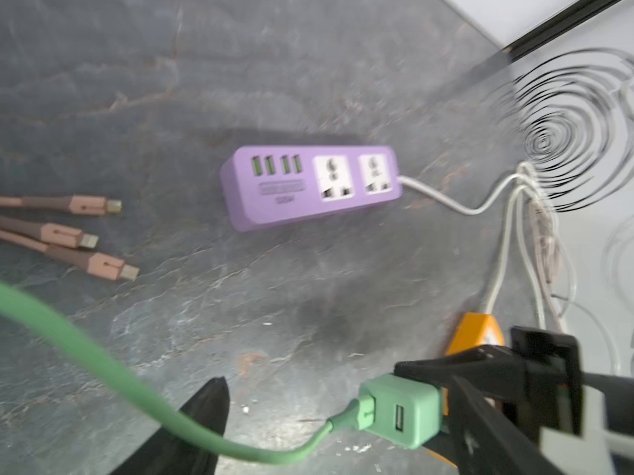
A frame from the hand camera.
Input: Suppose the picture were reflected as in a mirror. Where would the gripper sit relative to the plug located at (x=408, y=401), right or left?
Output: right
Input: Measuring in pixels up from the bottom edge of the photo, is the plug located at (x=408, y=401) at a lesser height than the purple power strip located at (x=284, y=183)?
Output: yes
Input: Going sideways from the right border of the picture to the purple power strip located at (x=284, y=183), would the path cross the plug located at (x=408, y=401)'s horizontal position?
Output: yes
